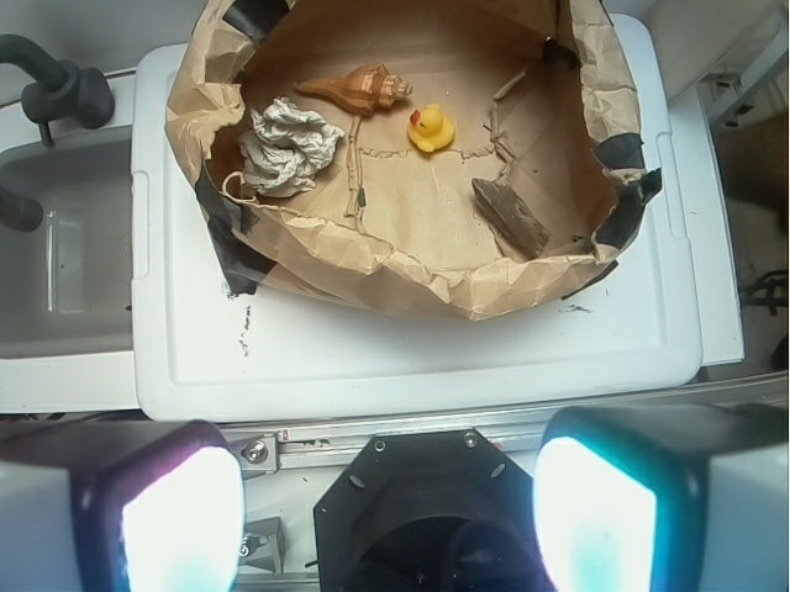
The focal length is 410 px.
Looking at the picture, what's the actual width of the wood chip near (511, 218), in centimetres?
Best guess: 2.5 cm.
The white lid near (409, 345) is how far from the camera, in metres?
Its depth is about 0.299 m.
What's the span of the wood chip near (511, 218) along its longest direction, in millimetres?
Looks like 67 mm.
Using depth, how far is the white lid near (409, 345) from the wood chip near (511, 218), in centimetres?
approx 11.4 cm
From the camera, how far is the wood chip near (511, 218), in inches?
The camera is 10.8 in from the wood chip near (511, 218).
